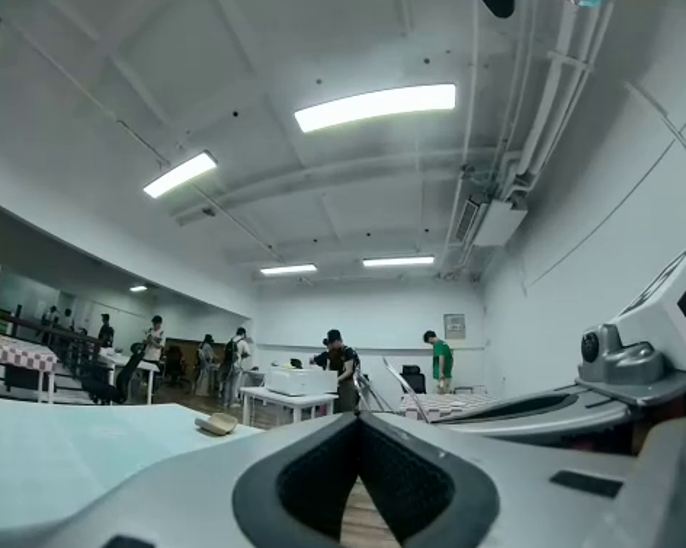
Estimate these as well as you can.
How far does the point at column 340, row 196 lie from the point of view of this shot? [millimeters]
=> 3209
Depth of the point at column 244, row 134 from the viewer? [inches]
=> 93.9
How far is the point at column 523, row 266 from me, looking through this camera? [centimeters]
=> 253.6
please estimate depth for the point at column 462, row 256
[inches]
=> 144.5
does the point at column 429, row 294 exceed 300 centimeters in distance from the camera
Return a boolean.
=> true
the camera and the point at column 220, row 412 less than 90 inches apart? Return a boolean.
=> false
